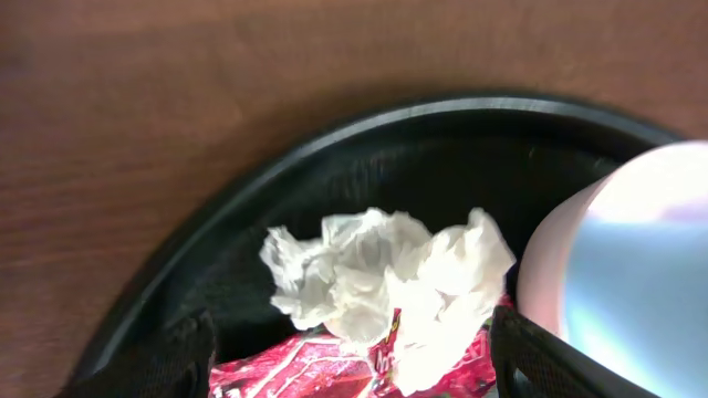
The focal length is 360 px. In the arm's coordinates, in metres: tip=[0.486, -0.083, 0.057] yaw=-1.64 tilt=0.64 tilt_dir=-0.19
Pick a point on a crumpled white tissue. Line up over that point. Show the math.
Crumpled white tissue: at (376, 275)
Going straight down, the gripper lands at: (342, 305)
Offset right in the image: about 0.013 m
Offset up in the image: about 0.012 m
Image right, in the arm's axes = (cos(yaw), sin(yaw)) = (cos(-1.64), sin(-1.64)) = (-0.069, -0.998)
Image up, in the arm's axes = (-sin(yaw), cos(yaw)) = (0.998, -0.069)
Move = offset right * image right + offset up * image up = 0.013 * (-0.069, -0.998) + 0.012 * (0.998, -0.069) = (0.011, -0.014) m
Target = tip + move = (0.486, -0.083) + (0.011, -0.014) = (0.497, -0.097) m
Length of the move = sqrt(0.011^2 + (-0.014)^2) = 0.018 m
Lined up before the move (within 0.02 m)? 0.018 < 0.02, so yes
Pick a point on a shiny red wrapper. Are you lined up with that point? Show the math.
Shiny red wrapper: at (299, 370)
Going straight down, the gripper lands at: (342, 305)
Offset right in the image: about -0.016 m
Offset up in the image: about -0.025 m
Image right, in the arm's axes = (cos(yaw), sin(yaw)) = (cos(-1.64), sin(-1.64)) = (-0.069, -0.998)
Image up, in the arm's axes = (-sin(yaw), cos(yaw)) = (0.998, -0.069)
Move = offset right * image right + offset up * image up = -0.016 * (-0.069, -0.998) + (-0.025) * (0.998, -0.069) = (-0.024, 0.018) m
Target = tip + move = (0.486, -0.083) + (-0.024, 0.018) = (0.462, -0.065) m
Length of the move = sqrt((-0.024)^2 + 0.018^2) = 0.030 m
Lined up (within 0.02 m)? 0.030 >= 0.02, so no
